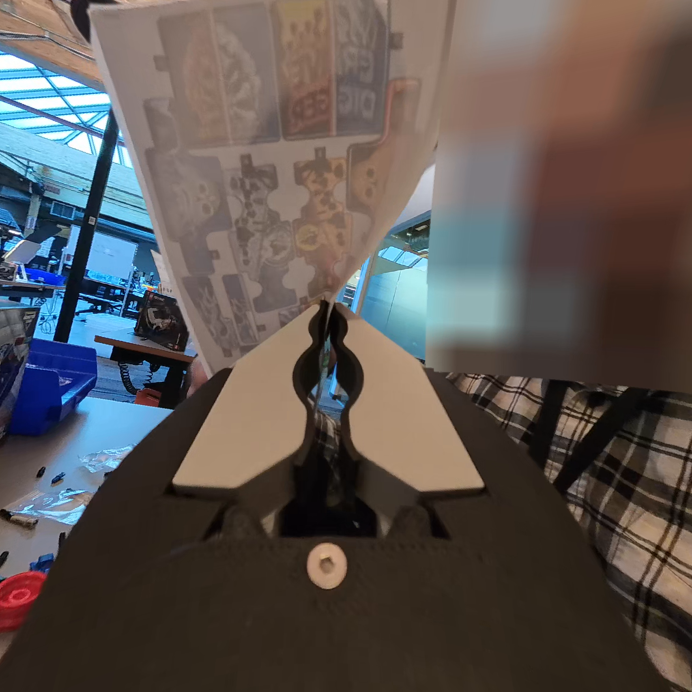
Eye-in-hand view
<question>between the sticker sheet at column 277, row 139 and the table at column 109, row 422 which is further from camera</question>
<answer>the table</answer>
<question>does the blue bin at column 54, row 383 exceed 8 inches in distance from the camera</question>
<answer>yes</answer>
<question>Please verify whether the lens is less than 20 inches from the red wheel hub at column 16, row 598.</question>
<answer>yes</answer>
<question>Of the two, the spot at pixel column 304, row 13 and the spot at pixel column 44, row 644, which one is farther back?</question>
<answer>the spot at pixel column 304, row 13</answer>
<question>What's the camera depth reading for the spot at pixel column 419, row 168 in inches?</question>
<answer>4.2 inches</answer>
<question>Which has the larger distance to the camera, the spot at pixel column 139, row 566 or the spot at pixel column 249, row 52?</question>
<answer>the spot at pixel column 249, row 52</answer>
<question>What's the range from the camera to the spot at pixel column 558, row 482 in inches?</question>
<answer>10.9 inches</answer>
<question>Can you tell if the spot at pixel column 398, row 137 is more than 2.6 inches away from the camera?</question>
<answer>yes</answer>
